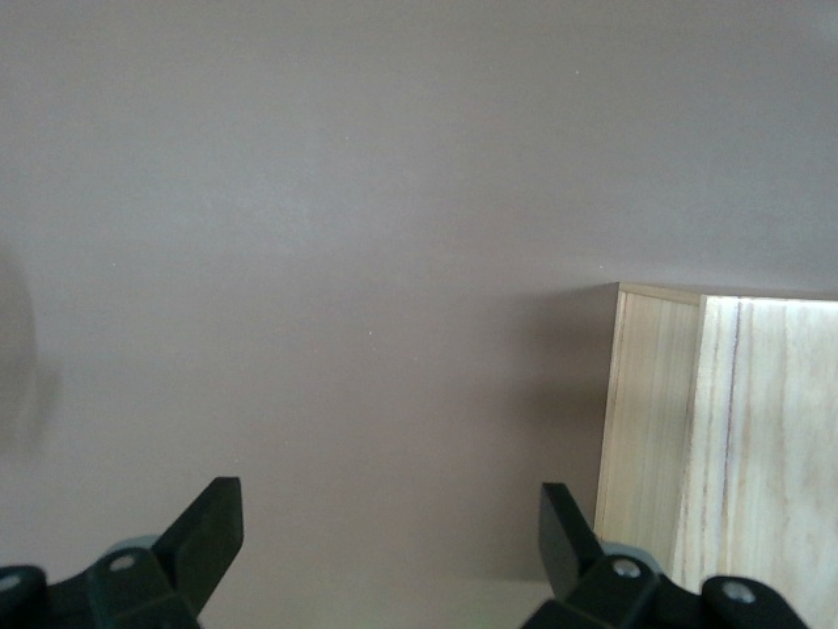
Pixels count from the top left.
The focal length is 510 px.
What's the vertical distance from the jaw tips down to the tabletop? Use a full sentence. The tool tip's height over the tabletop is 484mm.
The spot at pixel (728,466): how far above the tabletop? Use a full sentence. The spot at pixel (728,466) is 211mm above the tabletop.
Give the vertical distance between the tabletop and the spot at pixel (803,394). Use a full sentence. Measured up from the tabletop, the spot at pixel (803,394) is at 211mm.
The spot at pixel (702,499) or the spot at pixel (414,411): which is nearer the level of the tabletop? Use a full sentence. The one that's lower is the spot at pixel (414,411).
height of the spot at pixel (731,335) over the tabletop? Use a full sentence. Measured up from the tabletop, the spot at pixel (731,335) is at 211mm.
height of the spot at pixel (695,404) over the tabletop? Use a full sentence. Relative to the tabletop, the height of the spot at pixel (695,404) is 211mm.
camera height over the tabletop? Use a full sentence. The camera is 639mm above the tabletop.
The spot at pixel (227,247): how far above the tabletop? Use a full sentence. Relative to the tabletop, the height of the spot at pixel (227,247) is 0mm.
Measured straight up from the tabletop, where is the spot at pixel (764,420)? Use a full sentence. Measured up from the tabletop, the spot at pixel (764,420) is at 211mm.
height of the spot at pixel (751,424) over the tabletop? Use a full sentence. The spot at pixel (751,424) is 211mm above the tabletop.
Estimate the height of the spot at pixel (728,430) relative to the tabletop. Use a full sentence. The spot at pixel (728,430) is 211mm above the tabletop.
